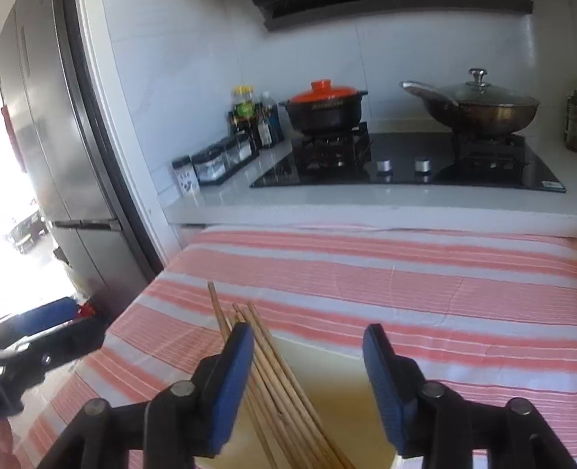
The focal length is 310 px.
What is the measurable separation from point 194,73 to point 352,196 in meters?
0.684

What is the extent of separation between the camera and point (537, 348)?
0.265 metres

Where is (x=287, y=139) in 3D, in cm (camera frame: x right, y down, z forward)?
(-0.6, -36.6, 114.4)

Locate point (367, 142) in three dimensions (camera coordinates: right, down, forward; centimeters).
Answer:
(23.4, -27.8, 87.1)

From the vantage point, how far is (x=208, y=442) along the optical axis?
0.064 m

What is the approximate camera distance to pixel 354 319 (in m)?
0.401

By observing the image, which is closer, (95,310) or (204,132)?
(204,132)

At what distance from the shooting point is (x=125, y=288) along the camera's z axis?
1.111 meters

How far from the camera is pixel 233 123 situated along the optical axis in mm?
1041

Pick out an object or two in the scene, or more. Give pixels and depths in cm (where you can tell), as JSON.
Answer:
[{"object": "holder", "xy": [336, 402], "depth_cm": 22.9}, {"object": "chopsticks", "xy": [292, 413]}]

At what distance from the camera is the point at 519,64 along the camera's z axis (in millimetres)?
664

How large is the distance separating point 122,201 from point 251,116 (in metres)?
0.541

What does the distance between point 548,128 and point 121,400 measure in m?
1.319

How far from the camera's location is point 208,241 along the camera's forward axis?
691mm

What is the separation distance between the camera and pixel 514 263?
1.312 feet

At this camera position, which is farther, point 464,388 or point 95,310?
point 95,310

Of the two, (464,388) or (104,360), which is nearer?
(464,388)

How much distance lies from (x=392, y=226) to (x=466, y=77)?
0.668 metres
